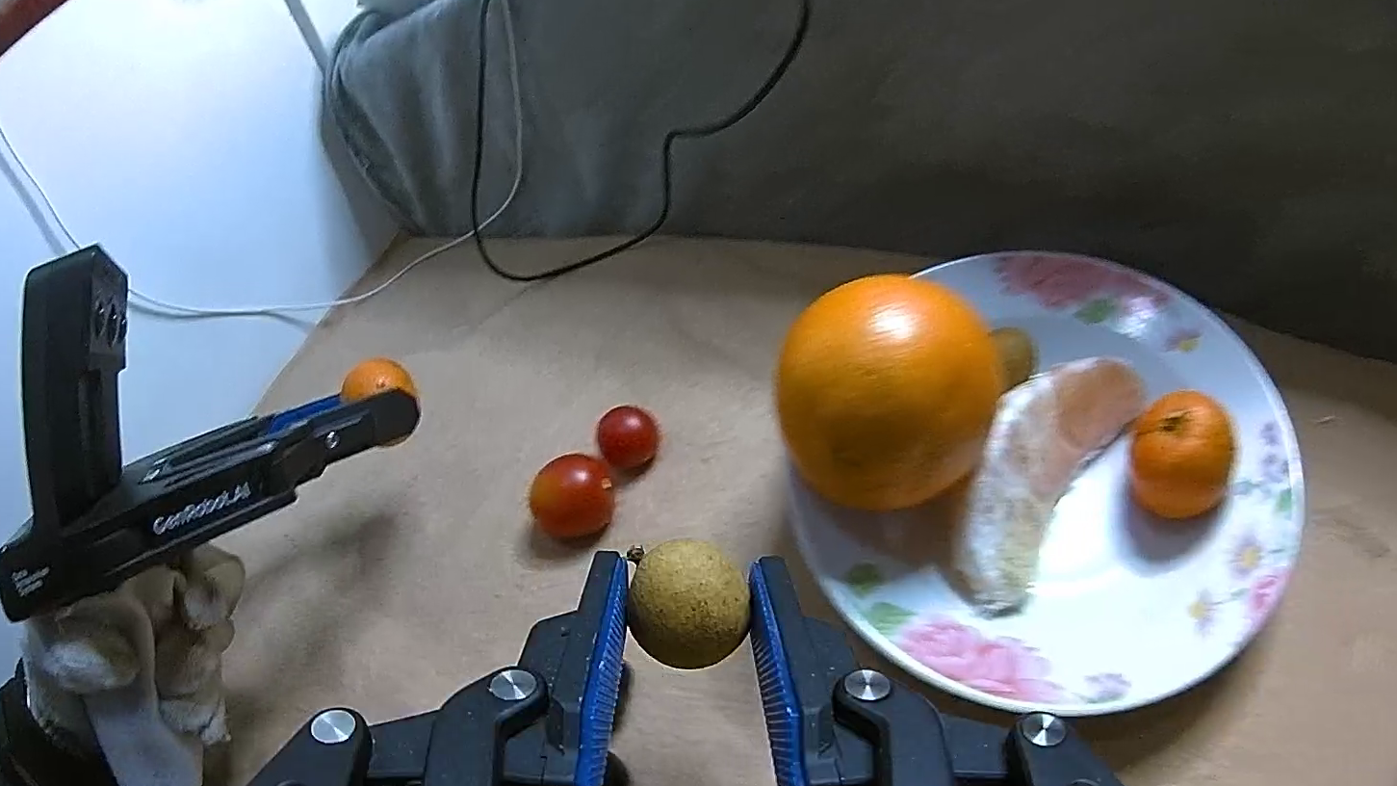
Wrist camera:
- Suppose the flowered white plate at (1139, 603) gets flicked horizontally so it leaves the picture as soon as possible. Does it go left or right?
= right
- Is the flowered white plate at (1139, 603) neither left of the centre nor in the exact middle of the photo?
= yes
